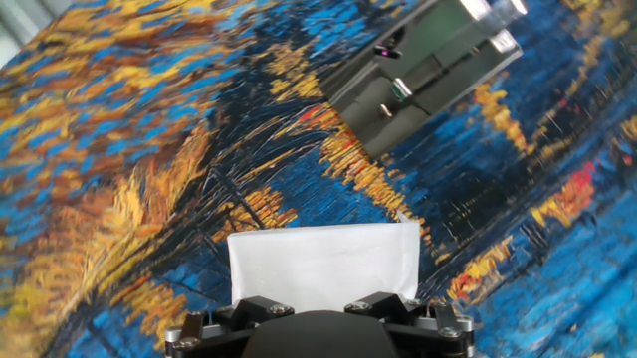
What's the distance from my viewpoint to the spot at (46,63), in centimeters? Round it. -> 43
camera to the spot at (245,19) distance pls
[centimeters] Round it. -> 44
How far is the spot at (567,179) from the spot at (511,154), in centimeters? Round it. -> 7
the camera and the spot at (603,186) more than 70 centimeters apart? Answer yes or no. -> no
